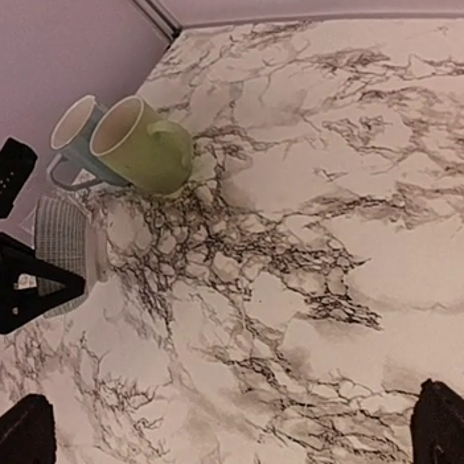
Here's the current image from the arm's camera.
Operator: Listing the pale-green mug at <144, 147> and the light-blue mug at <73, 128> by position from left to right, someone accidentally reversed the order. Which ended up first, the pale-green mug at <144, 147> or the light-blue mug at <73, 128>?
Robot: the pale-green mug
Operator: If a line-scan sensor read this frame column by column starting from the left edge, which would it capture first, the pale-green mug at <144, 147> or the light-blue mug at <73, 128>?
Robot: the light-blue mug
